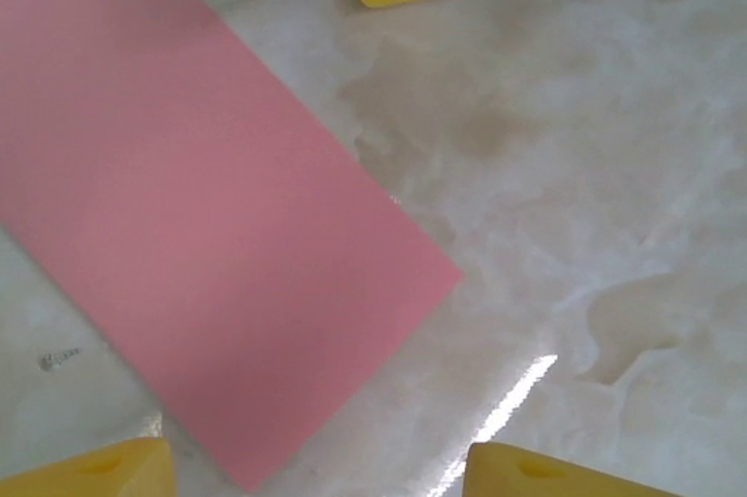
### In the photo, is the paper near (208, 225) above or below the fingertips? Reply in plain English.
In the photo, the paper near (208, 225) is above the fingertips.

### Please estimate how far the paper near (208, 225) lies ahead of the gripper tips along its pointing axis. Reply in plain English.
Only counting the approach direction, the paper near (208, 225) is forward of the fingertip plane by 9.1 centimetres.

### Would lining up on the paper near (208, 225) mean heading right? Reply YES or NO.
NO

